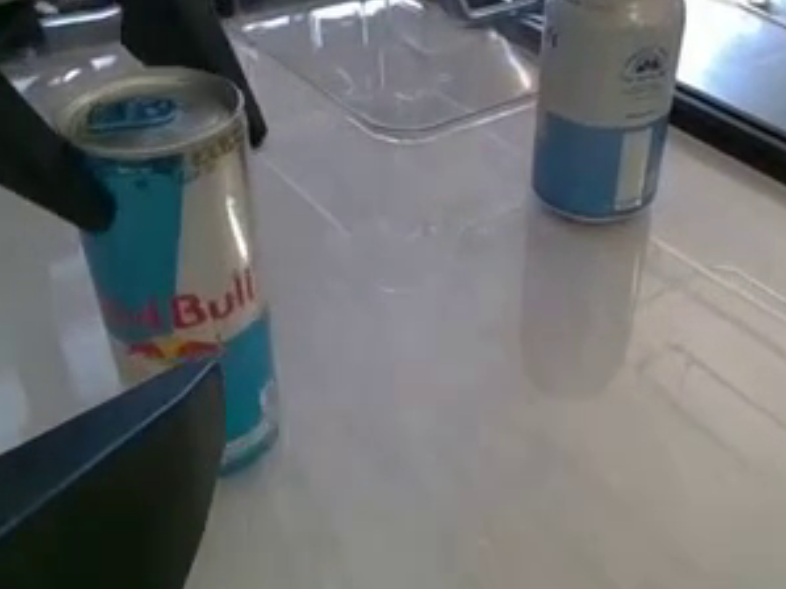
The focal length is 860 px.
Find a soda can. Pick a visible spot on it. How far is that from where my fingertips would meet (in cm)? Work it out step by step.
Where the fingertips would meet: pixel (532, 395), depth: about 10.9 cm
Soda can: pixel (613, 6), depth: about 38.1 cm
Ahead = object depth - fingertip depth = 38.1 - 10.9 = 27.2 cm
Right of the fingertips: about 6.3 cm
Down from the fingertips: about -12.6 cm
Straight-line distance = sqrt(ahead^2 + right^2 + down^2) = sqrt(27.2^2 + 6.3^2 + (-12.6)^2) = 30.6 cm
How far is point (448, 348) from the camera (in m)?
0.38
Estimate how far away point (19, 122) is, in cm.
22.0
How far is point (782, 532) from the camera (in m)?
0.30
